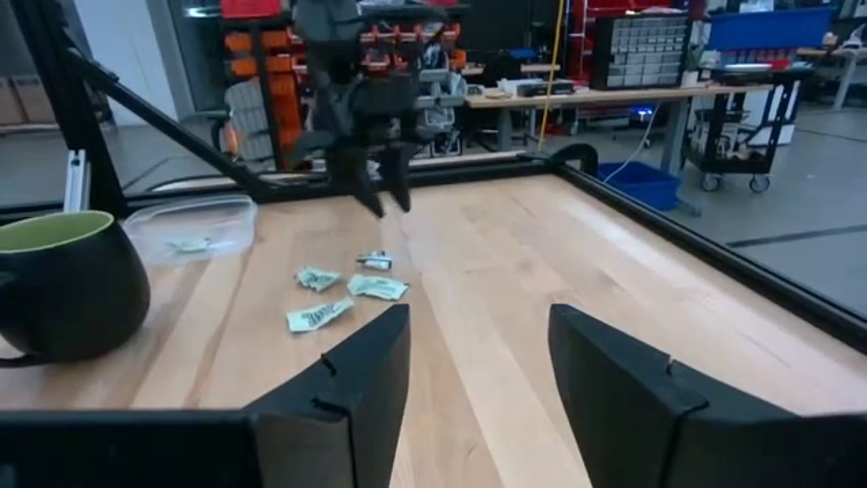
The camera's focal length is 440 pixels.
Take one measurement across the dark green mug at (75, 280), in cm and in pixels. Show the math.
Actual size ~ 12.3 cm
Opposite edges: (75, 213), (75, 359)
Apparent size = 359 - 213 = 146 px
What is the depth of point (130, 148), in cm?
417.8
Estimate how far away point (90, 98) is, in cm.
61.0
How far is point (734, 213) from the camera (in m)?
2.651
